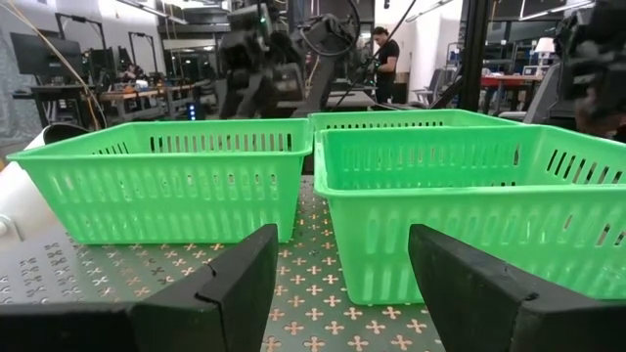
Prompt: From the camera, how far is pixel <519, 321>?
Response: 2.2 inches

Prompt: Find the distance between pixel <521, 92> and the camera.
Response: 205.9 inches

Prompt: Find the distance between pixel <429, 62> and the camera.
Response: 214.1 inches

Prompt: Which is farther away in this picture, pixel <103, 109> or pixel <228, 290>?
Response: pixel <103, 109>

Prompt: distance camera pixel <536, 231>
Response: 5.2 inches

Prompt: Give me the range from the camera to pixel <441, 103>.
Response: 28.4 inches

